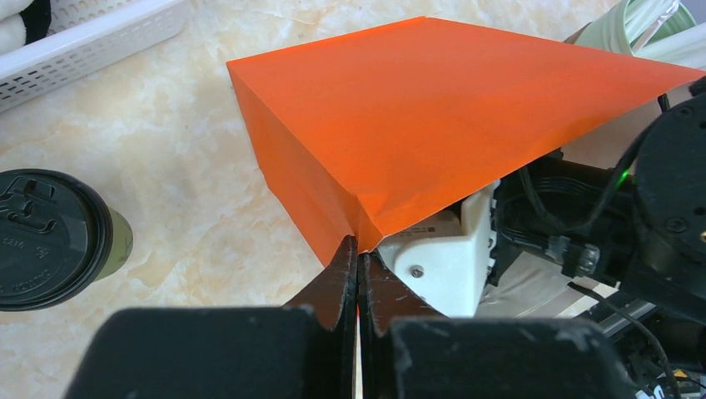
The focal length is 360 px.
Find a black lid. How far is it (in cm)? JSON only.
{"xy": [55, 216], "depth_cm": 22.3}
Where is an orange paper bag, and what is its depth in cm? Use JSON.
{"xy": [403, 110], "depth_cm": 18.5}
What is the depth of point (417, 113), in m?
0.180
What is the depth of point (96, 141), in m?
0.339
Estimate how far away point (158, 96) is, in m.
0.361
